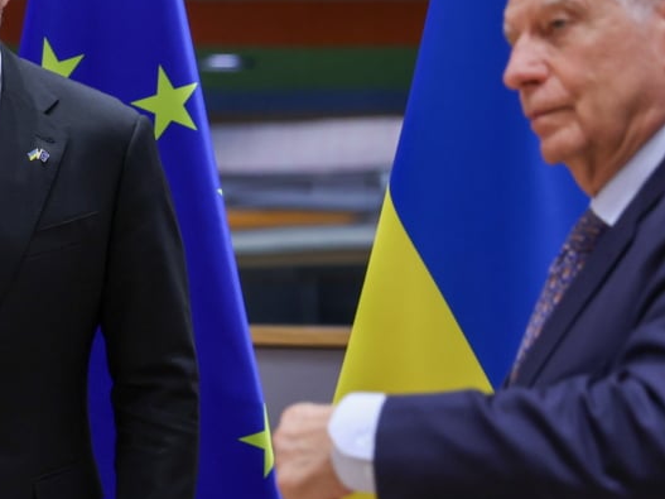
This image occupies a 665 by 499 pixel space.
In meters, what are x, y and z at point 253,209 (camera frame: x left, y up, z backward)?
(0.21, 0.10, -7.54)

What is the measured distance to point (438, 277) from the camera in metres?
4.80

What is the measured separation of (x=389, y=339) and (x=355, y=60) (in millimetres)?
2834

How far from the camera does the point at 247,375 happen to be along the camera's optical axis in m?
4.69

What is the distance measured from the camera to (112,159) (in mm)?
3711

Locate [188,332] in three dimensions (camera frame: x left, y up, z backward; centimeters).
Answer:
(18, -11, -372)

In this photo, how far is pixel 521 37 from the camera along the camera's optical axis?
8.89 feet

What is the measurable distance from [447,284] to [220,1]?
2986mm

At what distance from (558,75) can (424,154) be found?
7.24 ft

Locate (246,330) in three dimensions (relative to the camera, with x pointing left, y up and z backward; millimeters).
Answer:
(139, -131, -4720)

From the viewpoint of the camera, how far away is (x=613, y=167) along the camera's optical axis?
2.71m

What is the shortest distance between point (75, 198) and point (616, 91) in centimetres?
118

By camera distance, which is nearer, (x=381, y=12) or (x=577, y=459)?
(x=577, y=459)

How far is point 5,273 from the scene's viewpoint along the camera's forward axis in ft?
11.5

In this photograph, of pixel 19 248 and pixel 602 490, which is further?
pixel 19 248

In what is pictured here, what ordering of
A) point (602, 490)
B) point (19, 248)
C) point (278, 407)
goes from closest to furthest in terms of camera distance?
point (602, 490) → point (19, 248) → point (278, 407)

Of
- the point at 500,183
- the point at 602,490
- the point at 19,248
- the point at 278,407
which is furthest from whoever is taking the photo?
the point at 278,407

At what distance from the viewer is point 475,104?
15.6 ft

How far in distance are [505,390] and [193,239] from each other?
2.38 m

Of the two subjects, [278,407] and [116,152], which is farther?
[278,407]

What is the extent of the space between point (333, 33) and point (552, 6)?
500cm

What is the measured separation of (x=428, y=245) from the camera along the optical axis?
482 cm

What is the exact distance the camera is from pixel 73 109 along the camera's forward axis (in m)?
3.77
